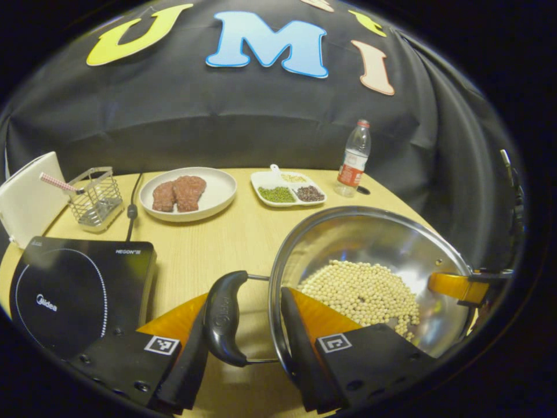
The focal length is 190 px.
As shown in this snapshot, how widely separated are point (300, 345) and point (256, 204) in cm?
33.0

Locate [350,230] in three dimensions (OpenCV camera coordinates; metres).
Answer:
(0.094, 0.031, 0.226)

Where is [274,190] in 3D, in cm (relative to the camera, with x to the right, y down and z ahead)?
(-0.8, -4.6, 41.3)

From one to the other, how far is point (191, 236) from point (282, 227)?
0.158m

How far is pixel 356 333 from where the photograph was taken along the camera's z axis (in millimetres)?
66

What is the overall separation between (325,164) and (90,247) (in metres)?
0.662

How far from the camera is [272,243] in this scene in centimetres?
29.1

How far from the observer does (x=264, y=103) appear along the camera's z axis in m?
0.436

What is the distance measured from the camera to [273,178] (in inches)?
17.83

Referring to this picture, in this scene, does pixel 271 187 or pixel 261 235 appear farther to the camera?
pixel 271 187

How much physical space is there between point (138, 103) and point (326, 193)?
586 mm

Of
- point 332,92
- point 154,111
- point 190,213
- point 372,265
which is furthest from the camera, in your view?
point 332,92

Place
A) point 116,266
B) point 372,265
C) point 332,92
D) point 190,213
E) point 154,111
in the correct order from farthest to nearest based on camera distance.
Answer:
1. point 332,92
2. point 154,111
3. point 190,213
4. point 372,265
5. point 116,266

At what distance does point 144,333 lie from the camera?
0.052m

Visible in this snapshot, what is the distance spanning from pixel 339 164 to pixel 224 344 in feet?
2.159

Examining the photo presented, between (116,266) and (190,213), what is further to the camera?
(190,213)

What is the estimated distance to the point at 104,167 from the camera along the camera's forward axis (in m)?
0.237

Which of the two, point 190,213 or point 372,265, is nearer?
point 372,265

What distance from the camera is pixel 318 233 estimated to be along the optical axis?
202mm

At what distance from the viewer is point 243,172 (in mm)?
515

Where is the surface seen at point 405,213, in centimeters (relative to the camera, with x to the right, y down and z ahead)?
(37.6, 1.3, 45.1)

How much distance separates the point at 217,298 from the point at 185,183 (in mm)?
324

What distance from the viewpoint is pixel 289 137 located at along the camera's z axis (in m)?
0.517
